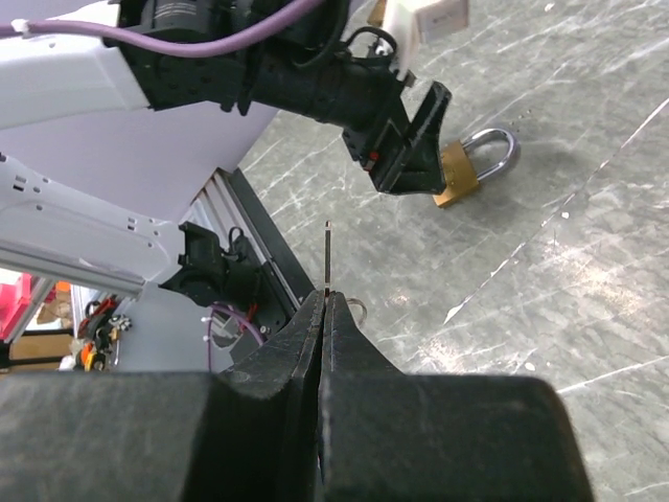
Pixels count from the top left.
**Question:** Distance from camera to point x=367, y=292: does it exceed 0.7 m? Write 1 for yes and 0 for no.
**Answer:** 0

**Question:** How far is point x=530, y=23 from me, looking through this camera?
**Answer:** 0.469 m

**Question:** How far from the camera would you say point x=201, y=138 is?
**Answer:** 0.735 m

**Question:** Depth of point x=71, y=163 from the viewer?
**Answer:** 0.657 m

